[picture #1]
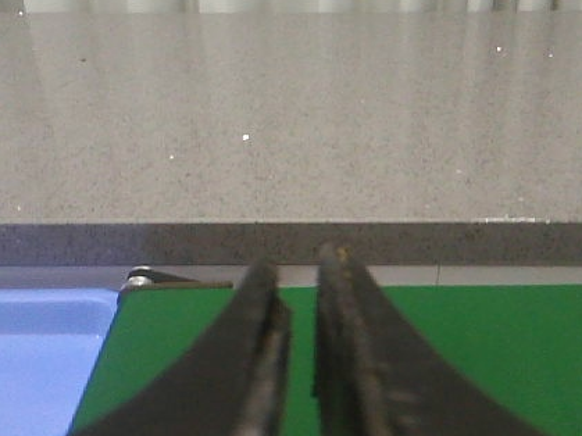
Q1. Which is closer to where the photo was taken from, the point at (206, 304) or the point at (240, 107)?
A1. The point at (206, 304)

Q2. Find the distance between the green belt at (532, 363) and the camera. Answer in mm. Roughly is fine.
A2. 418 millimeters

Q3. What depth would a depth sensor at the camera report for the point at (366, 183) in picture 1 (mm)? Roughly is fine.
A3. 568 millimeters

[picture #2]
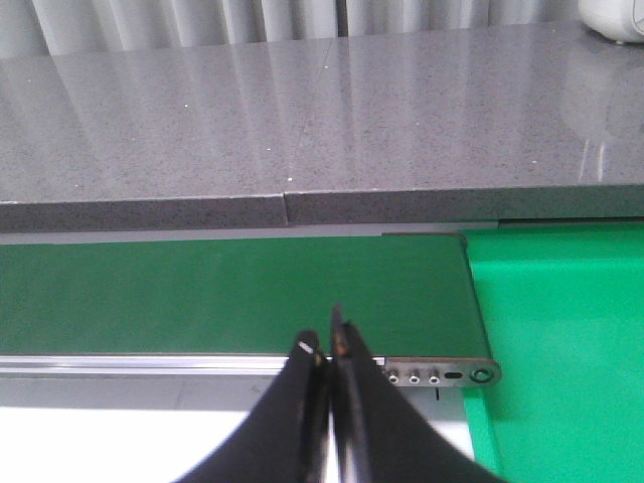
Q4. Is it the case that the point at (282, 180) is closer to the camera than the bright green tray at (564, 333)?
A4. No

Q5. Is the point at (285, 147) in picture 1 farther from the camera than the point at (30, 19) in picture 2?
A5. No

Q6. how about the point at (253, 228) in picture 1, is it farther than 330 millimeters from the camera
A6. Yes

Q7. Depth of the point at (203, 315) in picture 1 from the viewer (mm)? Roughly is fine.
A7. 465 millimeters

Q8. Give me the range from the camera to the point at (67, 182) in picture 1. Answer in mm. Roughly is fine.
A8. 583 millimeters

